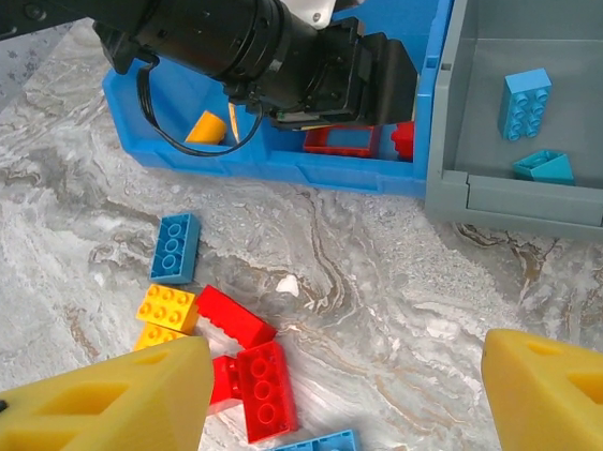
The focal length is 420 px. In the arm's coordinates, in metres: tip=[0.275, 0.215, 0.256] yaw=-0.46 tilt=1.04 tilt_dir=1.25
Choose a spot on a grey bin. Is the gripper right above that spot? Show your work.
Grey bin: at (587, 9)
Going straight down, the gripper lands at: (428, 427)
Offset right in the image ≈ 0.195 m
Offset up in the image ≈ 0.338 m
Image right, in the arm's axes = (cos(yaw), sin(yaw)) = (cos(-0.46), sin(-0.46)) = (0.896, -0.444)
Image up, in the arm's axes = (-sin(yaw), cos(yaw)) = (0.444, 0.896)
Move = offset right · image right + offset up · image up = 0.195 · (0.896, -0.444) + 0.338 · (0.444, 0.896) = (0.325, 0.216) m
Target = tip + move = (0.275, 0.215) + (0.325, 0.216) = (0.600, 0.431) m
Distance to move = √(0.325² + 0.216²) = 0.390 m
Lined up (within 0.02 m)? 0.390 ≥ 0.02, so no
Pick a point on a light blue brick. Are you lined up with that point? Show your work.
Light blue brick: at (546, 166)
Going straight down, the gripper lands at: (428, 427)
Offset right in the image ≈ 0.117 m
Offset up in the image ≈ 0.174 m
Image right, in the arm's axes = (cos(yaw), sin(yaw)) = (cos(-0.46), sin(-0.46)) = (0.896, -0.444)
Image up, in the arm's axes = (-sin(yaw), cos(yaw)) = (0.444, 0.896)
Move = offset right · image right + offset up · image up = 0.117 · (0.896, -0.444) + 0.174 · (0.444, 0.896) = (0.182, 0.104) m
Target = tip + move = (0.275, 0.215) + (0.182, 0.104) = (0.457, 0.319) m
Distance to move = √(0.182² + 0.104²) = 0.210 m
Lined up (within 0.02 m)? 0.210 ≥ 0.02, so no
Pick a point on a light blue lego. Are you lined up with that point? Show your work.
Light blue lego: at (527, 89)
Going straight down, the gripper lands at: (428, 427)
Offset right in the image ≈ 0.111 m
Offset up in the image ≈ 0.227 m
Image right, in the arm's axes = (cos(yaw), sin(yaw)) = (cos(-0.46), sin(-0.46)) = (0.896, -0.444)
Image up, in the arm's axes = (-sin(yaw), cos(yaw)) = (0.444, 0.896)
Move = offset right · image right + offset up · image up = 0.111 · (0.896, -0.444) + 0.227 · (0.444, 0.896) = (0.200, 0.154) m
Target = tip + move = (0.275, 0.215) + (0.200, 0.154) = (0.475, 0.369) m
Distance to move = √(0.200² + 0.154²) = 0.252 m
Lined up (within 0.02 m)? 0.252 ≥ 0.02, so no
